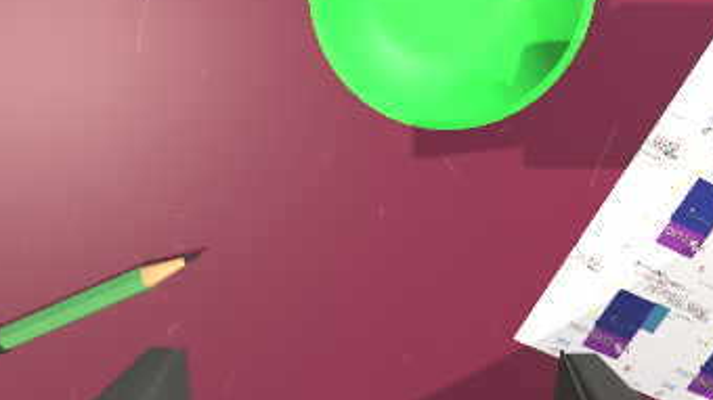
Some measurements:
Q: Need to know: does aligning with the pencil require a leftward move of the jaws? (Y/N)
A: Y
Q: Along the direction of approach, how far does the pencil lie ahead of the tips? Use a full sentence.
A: Moving straight along its axis, the tool tip reaches the level of the pencil after 0.093 m.
